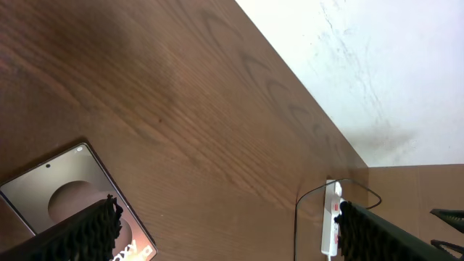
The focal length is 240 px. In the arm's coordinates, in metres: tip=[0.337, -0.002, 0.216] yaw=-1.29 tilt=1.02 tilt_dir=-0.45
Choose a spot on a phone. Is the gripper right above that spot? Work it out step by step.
Phone: at (60, 187)
Where the gripper would land: (74, 195)
Offset right in the image ≈ -0.013 m
Offset up in the image ≈ 0.008 m
Image right, in the arm's axes = (cos(yaw), sin(yaw)) = (cos(-1.29), sin(-1.29)) = (0.277, -0.961)
Image up, in the arm's axes = (-sin(yaw), cos(yaw)) = (0.961, 0.277)
Move = offset right × image right + offset up × image up = -0.013 × (0.277, -0.961) + 0.008 × (0.961, 0.277) = (0.004, 0.015) m
New position = tip + move = (0.337, -0.002) + (0.004, 0.015) = (0.341, 0.013) m
Distance to move = √(0.004² + 0.015²) = 0.016 m
Lined up (within 0.02 m)? 0.016 < 0.02, so yes
